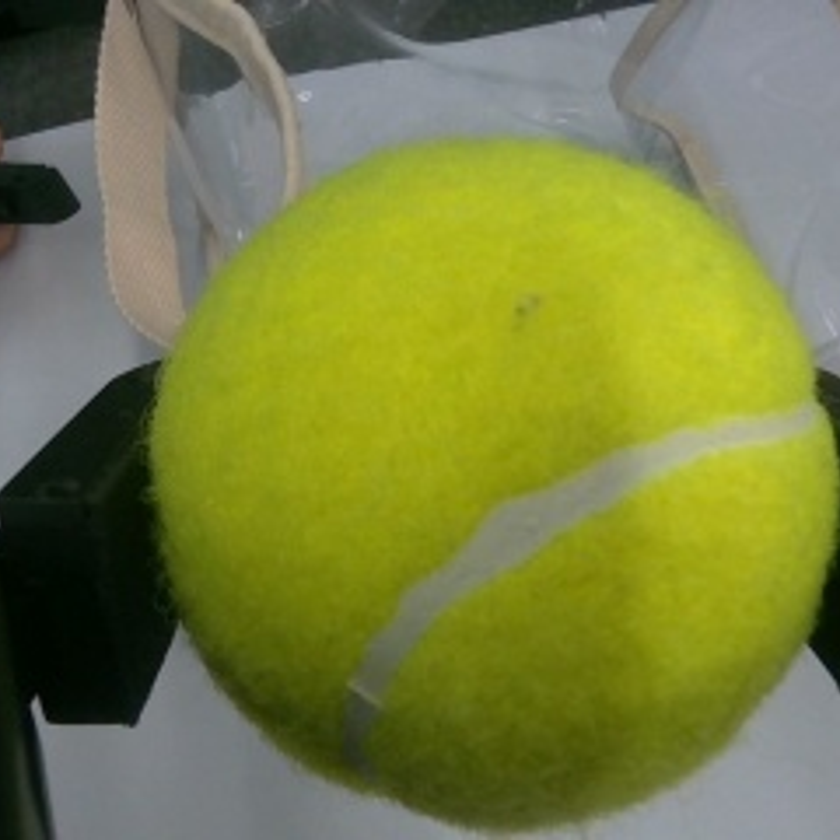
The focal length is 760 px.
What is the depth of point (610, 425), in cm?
5.1
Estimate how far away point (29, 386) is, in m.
0.353
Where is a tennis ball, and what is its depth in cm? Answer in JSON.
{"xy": [495, 474], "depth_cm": 5.0}
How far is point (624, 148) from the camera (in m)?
0.384
